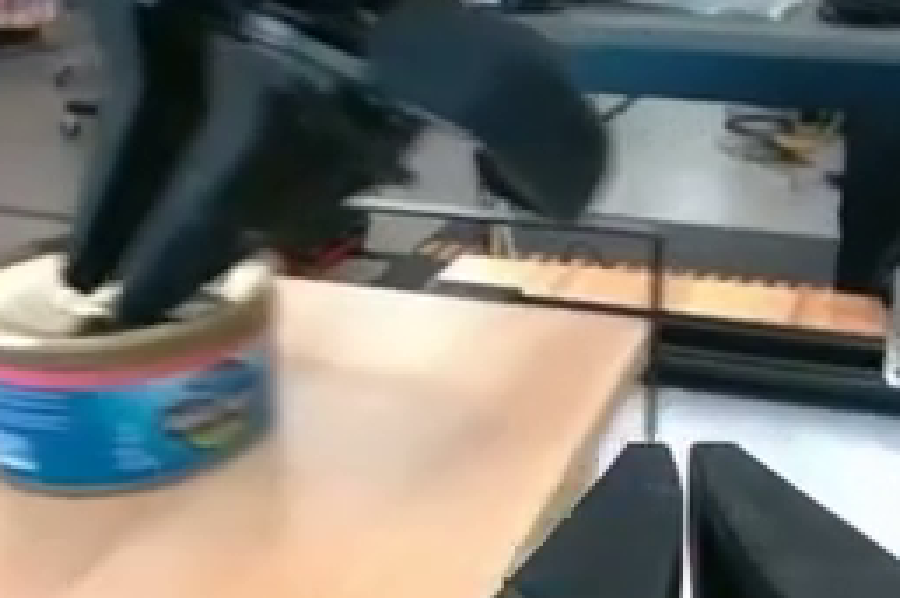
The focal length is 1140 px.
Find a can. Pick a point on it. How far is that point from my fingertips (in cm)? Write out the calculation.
Where the fingertips would meet: pixel (687, 488), depth: about 11.0 cm
Can: pixel (106, 407), depth: about 28.3 cm
Ahead = object depth - fingertip depth = 28.3 - 11.0 = 17.3 cm
Right of the fingertips: about -12.9 cm
Down from the fingertips: about 1.0 cm
Total distance = sqrt(ahead^2 + right^2 + down^2) = sqrt(17.3^2 + (-12.9)^2 + 1.0^2) = 21.6 cm
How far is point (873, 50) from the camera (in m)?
0.955
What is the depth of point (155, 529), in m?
0.270
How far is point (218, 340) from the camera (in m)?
0.292
